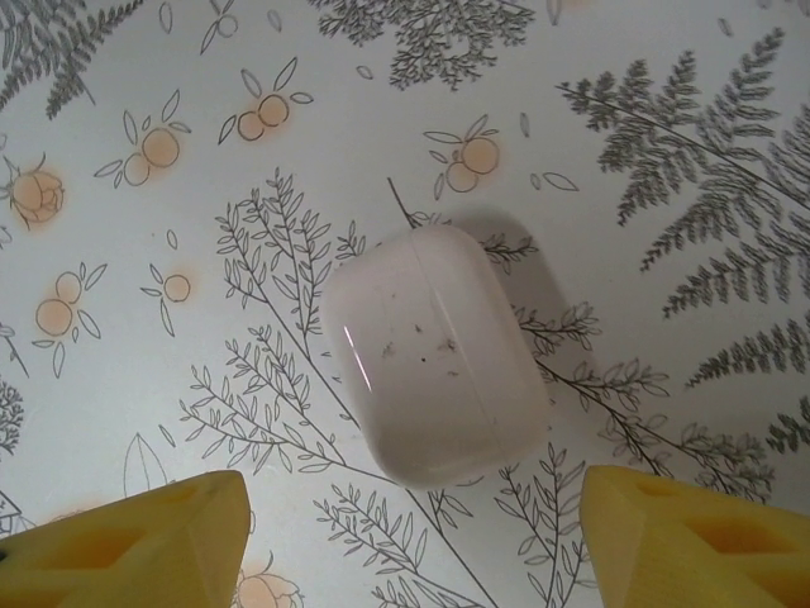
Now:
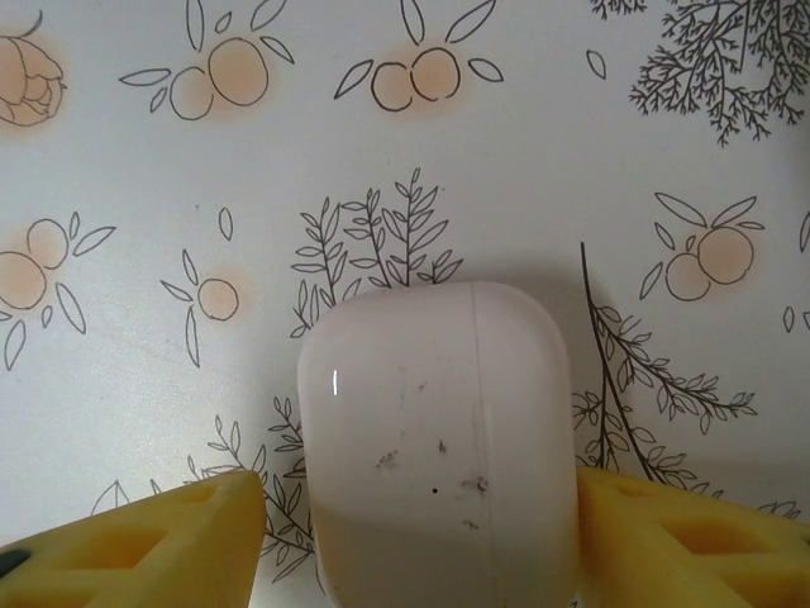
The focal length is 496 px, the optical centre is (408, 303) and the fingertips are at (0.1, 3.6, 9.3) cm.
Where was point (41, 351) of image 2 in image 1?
[75, 359]
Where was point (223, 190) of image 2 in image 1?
[166, 219]
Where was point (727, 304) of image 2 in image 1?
[492, 185]
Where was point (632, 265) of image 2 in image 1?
[424, 181]
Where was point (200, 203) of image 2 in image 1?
[154, 232]
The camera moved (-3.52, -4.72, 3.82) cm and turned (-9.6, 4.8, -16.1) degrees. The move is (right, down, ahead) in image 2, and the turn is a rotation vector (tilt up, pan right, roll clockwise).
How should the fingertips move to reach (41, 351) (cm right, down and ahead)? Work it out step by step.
In image 1: (75, 359)
Lens distortion: small
Without the rotation = (75, 359) rotated by (9.6, -4.8, 16.1) degrees = (16, 170)
Disparity in y = 170 - 351 = -181 px
Pixels from centre = 170 - 303 = -133 px
Depth = (focal length * move down - pixels from centre * move ahead) / disparity = (496 * (-4.72) - (-133) * 3.82) / (-181) = (-2341.12 - (-508.06)) / (-181) = -1833.06 / (-181) = 10.1 cm
Right of the camera = (x - centre x) * depth / focal length = (41 - 408) * 10.1 / 496 = -7.5 cm
Down from the camera = (y - centre y) * depth / focal length = (351 - 303) * 10.1 / 496 = 1.0 cm
Offset = (right, down, depth) - fingertips = (-7.5, 1.0, 10.1) - (0.1, 3.6, 9.3) = (-7.6, -2.6, 0.8) cm
Is that point where the fingertips would close? no
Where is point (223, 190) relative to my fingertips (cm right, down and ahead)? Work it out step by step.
In image 1: (166, 219)
Lens distortion: small
Without the rotation = (166, 219) rotated by (9.6, -4.8, 16.1) degrees = (146, 47)
Disparity in y = 47 - 190 = -143 px
Pixels from centre = 47 - 303 = -256 px
Depth = (focal length * move down - pixels from centre * move ahead) / disparity = (496 * (-4.72) - (-256) * 3.82) / (-143) = (-2341.12 - (-977.92)) / (-143) = -1363.2 / (-143) = 9.5 cm
Right of the camera = (x - centre x) * depth / focal length = (223 - 408) * 9.5 / 496 = -3.5 cm
Down from the camera = (y - centre y) * depth / focal length = (190 - 303) * 9.5 / 496 = -2.2 cm
Offset = (right, down, depth) - fingertips = (-3.5, -2.2, 9.5) - (0.1, 3.6, 9.3) = (-3.6, -5.8, 0.2) cm
Is that point where the fingertips would close? no
